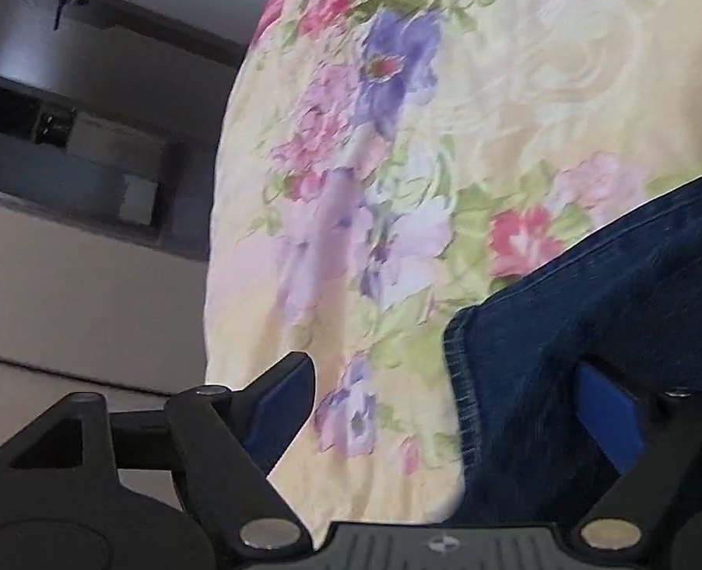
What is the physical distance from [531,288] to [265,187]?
34.2 centimetres

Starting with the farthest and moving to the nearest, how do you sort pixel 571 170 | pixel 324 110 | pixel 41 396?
pixel 41 396 > pixel 324 110 > pixel 571 170

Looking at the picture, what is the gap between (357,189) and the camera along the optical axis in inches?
16.36

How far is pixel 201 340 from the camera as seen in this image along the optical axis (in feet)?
5.388

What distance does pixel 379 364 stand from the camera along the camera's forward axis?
1.165ft

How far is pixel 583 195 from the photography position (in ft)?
0.782

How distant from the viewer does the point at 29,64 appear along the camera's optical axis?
198.8cm

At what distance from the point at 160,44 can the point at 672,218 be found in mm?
2036

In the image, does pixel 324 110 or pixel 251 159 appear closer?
pixel 324 110

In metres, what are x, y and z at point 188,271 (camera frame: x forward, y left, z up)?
(1.686, 0.486, 0.035)

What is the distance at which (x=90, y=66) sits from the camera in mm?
2008

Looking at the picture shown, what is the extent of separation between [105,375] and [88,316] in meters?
0.164

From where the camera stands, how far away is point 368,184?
0.406 m

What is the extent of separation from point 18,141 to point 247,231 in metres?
4.225

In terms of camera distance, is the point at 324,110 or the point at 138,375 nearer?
the point at 324,110

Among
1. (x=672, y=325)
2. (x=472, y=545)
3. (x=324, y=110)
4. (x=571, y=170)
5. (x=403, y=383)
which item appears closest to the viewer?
(x=472, y=545)

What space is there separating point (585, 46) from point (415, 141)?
0.139 m

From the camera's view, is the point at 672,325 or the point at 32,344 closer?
the point at 672,325

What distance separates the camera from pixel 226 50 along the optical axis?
74.40 inches

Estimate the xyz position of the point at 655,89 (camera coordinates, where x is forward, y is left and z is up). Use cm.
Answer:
(21.2, -12.9, 8.3)

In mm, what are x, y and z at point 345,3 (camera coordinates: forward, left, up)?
(514, 12, 270)

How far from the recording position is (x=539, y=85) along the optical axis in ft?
0.904

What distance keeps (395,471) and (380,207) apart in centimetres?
17.2
